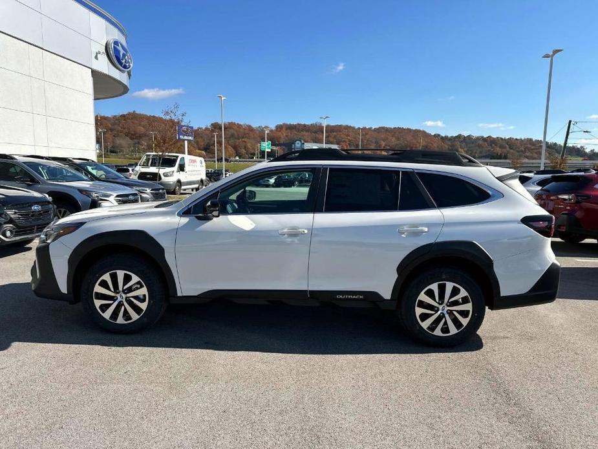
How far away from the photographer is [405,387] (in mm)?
3041

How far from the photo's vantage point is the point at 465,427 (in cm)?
258

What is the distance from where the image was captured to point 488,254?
352 centimetres

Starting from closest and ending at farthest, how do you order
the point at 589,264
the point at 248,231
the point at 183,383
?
the point at 183,383 < the point at 248,231 < the point at 589,264

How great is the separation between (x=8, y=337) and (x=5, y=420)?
4.85ft

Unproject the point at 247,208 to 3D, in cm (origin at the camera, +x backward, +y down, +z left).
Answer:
(-391, -16, 50)

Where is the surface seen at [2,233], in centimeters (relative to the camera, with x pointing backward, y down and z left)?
(-648, 15, 471)

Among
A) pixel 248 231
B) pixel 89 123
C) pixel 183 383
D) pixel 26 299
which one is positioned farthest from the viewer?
pixel 89 123

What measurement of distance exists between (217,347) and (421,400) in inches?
70.5

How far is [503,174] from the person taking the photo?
12.8 feet

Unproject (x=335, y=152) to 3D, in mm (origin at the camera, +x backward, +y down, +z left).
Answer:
(-3938, -695, -355)

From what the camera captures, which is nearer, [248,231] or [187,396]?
[187,396]

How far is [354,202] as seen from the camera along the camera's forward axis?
3.72 metres

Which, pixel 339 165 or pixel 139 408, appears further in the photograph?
pixel 339 165

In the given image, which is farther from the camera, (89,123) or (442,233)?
(89,123)

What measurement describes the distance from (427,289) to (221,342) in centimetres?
192

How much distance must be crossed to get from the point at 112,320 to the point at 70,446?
1.57 meters

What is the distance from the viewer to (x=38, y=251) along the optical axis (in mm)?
3877

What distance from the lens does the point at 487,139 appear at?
219 feet

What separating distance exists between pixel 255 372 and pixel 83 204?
280 inches

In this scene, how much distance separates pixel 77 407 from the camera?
2723 mm

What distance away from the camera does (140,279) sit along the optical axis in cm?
373

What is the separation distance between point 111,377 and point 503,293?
10.9 ft
